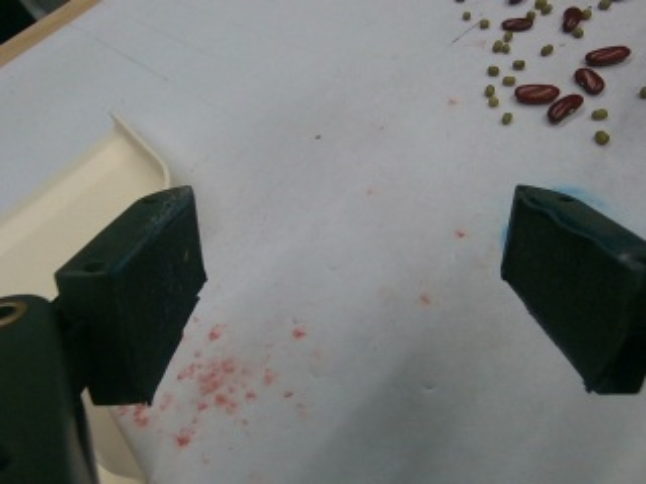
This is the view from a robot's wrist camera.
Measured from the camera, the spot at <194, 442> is 5.6 inches away.
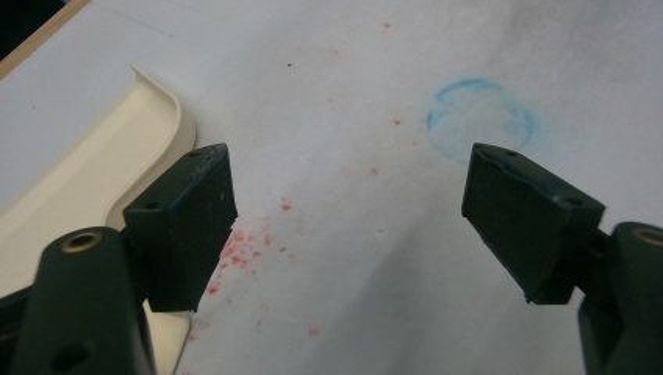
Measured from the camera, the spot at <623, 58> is 5.9 inches away.
